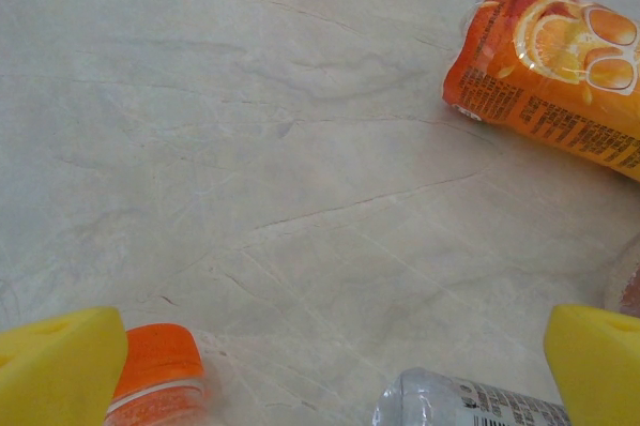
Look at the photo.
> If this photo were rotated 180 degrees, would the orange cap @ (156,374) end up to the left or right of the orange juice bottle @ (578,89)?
right
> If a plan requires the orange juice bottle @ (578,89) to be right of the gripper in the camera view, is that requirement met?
yes
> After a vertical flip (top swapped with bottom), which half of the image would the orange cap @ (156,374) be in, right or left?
left
